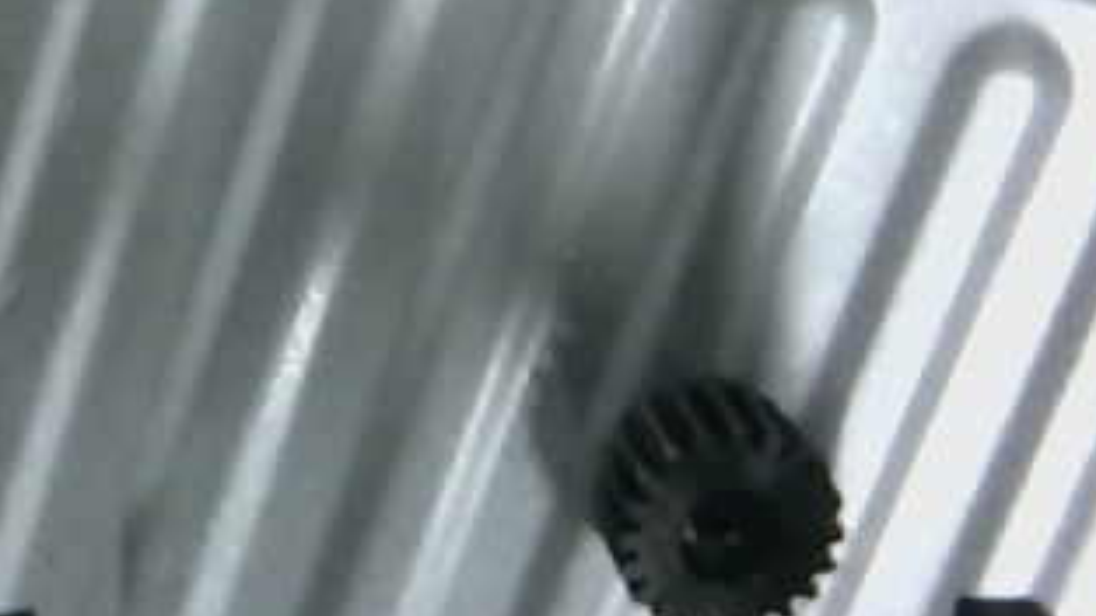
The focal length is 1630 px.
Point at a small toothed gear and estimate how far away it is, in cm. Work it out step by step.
Location: (716, 498)
Edges: (666, 393), (766, 613)
Size in pixels = √((766 - 666)² + (613 - 393)²) = 242 px
Actual size ≈ 2.1 cm
Depth = focal length × actual size / size in pixels = 1630 × 2.1 / 242 = 14.1 cm
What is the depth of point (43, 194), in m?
0.148
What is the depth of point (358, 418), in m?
0.153
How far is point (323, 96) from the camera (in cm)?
14.8
